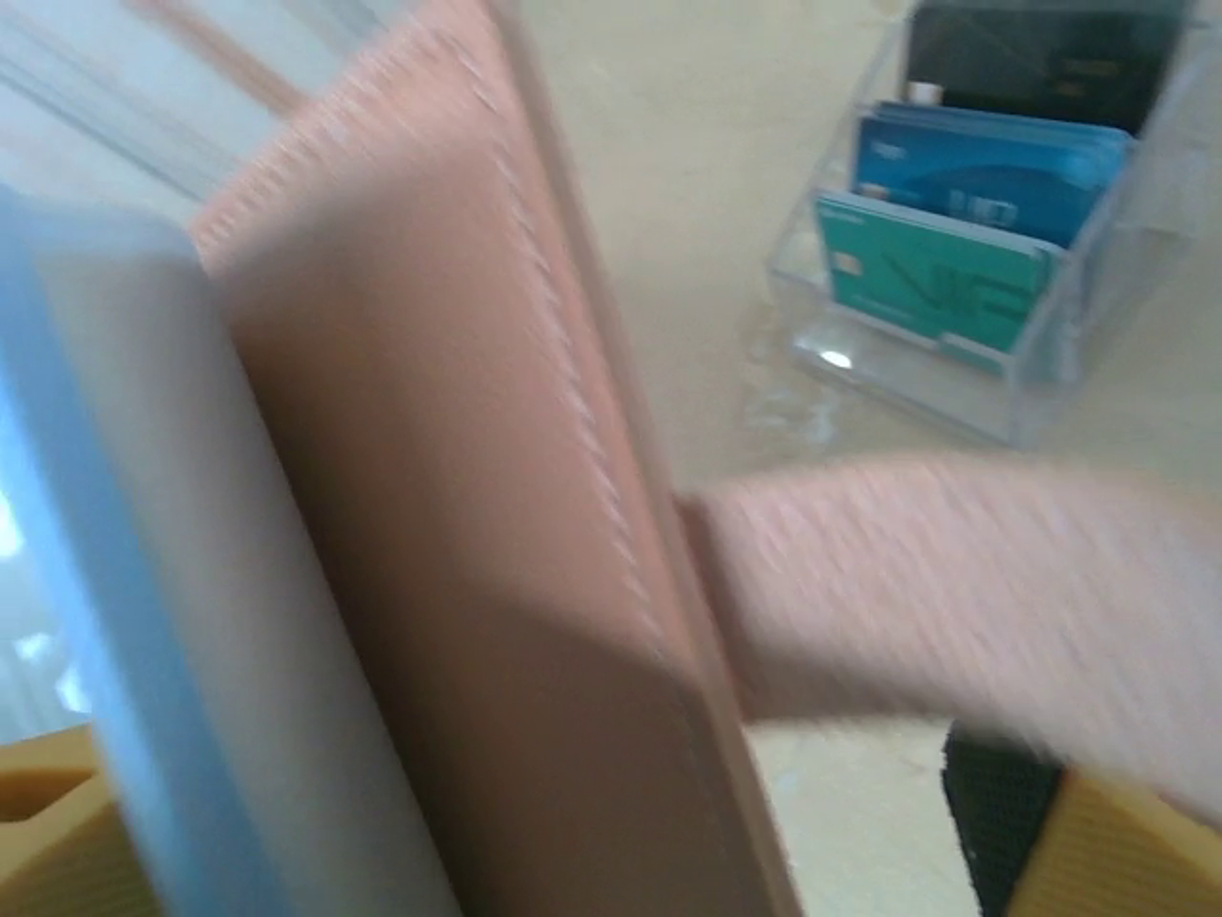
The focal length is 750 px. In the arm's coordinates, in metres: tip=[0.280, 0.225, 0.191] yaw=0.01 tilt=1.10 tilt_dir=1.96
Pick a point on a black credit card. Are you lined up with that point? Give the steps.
Black credit card: at (1089, 62)
Spot straight below the gripper: (611, 725)
Offset right in the picture: about 0.091 m
Offset up in the picture: about 0.190 m
Picture right, in the arm's axes = (cos(yaw), sin(yaw)) = (cos(0.01), sin(0.01)) = (1.000, 0.010)
Picture up, in the arm's axes = (-sin(yaw), cos(yaw)) = (-0.010, 1.000)
Move = offset right * picture right + offset up * picture up = 0.091 * (1.000, 0.010) + 0.190 * (-0.010, 1.000) = (0.089, 0.191) m
Goal = tip + move = (0.280, 0.225) + (0.089, 0.191) = (0.369, 0.416) m
Distance to move = sqrt(0.089^2 + 0.191^2) = 0.211 m
Lined up (within 0.02 m)? 0.211 >= 0.02, so no
